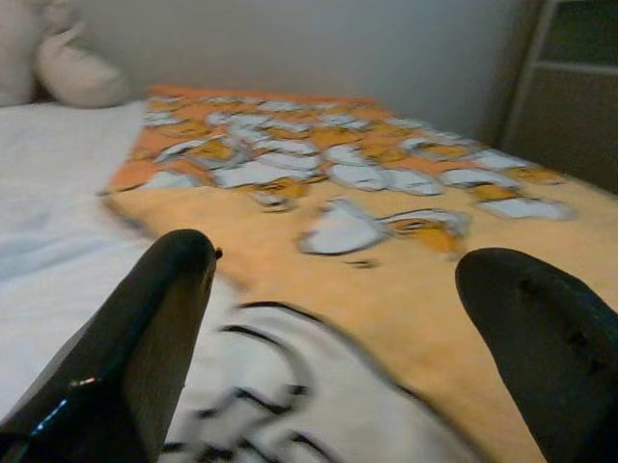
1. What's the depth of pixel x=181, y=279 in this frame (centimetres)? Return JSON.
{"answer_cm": 7.9}
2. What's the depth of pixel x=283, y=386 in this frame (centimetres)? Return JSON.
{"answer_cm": 26.9}
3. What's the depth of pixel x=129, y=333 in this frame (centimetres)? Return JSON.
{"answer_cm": 6.0}
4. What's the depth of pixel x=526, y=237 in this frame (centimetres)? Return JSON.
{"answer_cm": 51.3}
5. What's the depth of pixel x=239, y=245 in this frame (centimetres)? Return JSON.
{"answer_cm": 39.9}
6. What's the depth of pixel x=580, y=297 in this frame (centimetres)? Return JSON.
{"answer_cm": 7.0}
